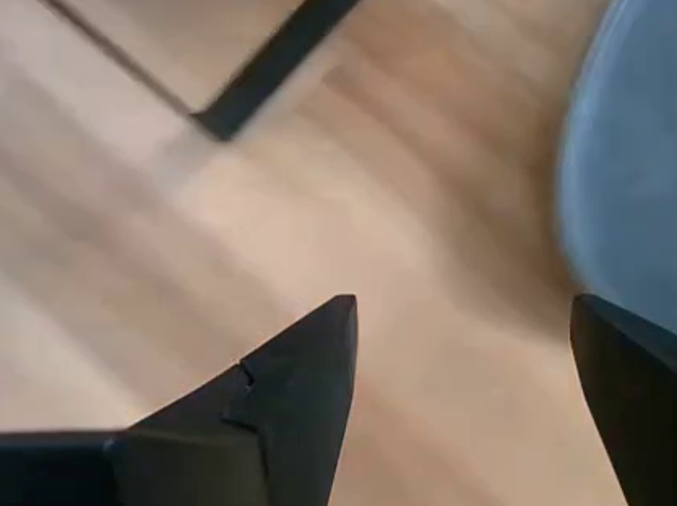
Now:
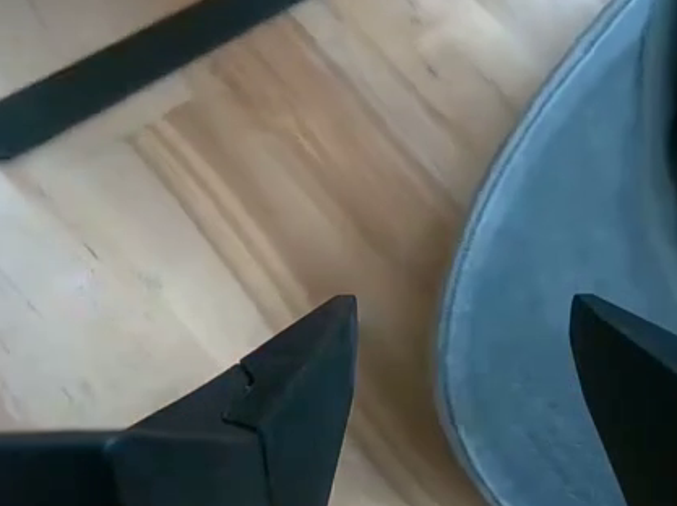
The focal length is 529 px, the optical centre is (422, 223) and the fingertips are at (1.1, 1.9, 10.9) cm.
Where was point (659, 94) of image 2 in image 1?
out of view
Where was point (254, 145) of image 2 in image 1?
[390, 88]
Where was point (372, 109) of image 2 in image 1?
[475, 38]
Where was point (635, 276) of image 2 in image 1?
out of view
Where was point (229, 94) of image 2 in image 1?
[363, 52]
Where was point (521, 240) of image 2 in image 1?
[616, 130]
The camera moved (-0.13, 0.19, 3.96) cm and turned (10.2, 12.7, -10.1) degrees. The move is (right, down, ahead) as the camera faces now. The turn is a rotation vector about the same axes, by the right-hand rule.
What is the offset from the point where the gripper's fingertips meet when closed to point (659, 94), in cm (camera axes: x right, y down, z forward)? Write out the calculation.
Match in image 1: out of view, so can't triangulate
Depth by eye ≈ 14.6 cm
Right of the camera = (x - centre x) × depth / focal length = (659 - 422) × 14.6 / 529 = 6.5 cm
Down from the camera = (y - centre y) × depth / focal length = (94 - 223) × 14.6 / 529 = -3.6 cm
From the fingertips = (right, down, depth) - fingertips = (6.5, -3.6, 14.6) - (1.1, 1.9, 10.9) = (5.4, -5.5, 3.7) cm
Between the fingers? no
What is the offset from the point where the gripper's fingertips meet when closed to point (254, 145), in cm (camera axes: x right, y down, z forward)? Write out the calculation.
Match in image 1: (390, 88)
Lens distortion: small
With the camera's turn undone = (390, 88) rotated by (-10.2, -12.7, 10.1) degrees = (288, 168)
Disparity in x = 288 - 254 = 34 px
Pixels from centre = 288 - 422 = -134 px
Depth = (focal length × move right - pixels from centre × move ahead) / disparity = (529 × (-0.13) - (-134) × 3.96) / 34 = (-68.77 - (-530.64)) / 34 = 461.87 / 34 = 13.6 cm
Right of the camera = (x - centre x) × depth / focal length = (254 - 422) × 13.6 / 529 = -4.3 cm
Down from the camera = (y - centre y) × depth / focal length = (145 - 223) × 13.6 / 529 = -2.0 cm
From the fingertips = (right, down, depth) - fingertips = (-4.3, -2.0, 13.6) - (1.1, 1.9, 10.9) = (-5.4, -3.9, 2.7) cm
Between the fingers? no
